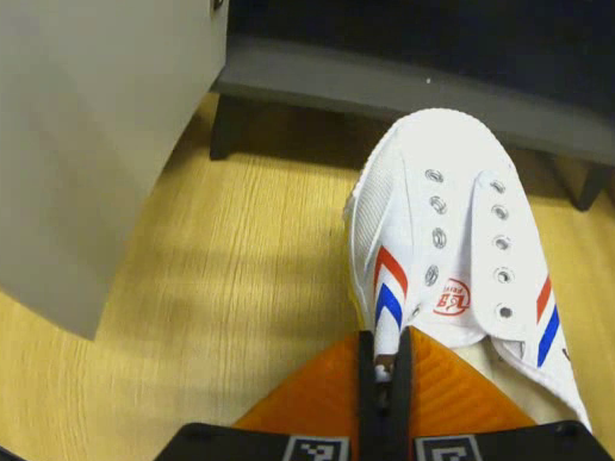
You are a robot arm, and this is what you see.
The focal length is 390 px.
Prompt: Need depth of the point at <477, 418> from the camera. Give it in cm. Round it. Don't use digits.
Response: seven centimetres

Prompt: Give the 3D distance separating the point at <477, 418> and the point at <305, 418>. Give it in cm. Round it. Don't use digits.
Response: four centimetres

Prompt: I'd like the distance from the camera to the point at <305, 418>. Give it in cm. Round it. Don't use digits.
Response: eight centimetres

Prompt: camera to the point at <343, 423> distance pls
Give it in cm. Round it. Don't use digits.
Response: seven centimetres

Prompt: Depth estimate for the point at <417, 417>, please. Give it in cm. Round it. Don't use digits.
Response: seven centimetres

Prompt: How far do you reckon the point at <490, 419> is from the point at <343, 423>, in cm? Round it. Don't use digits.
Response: three centimetres

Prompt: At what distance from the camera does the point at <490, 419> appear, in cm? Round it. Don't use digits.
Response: seven centimetres

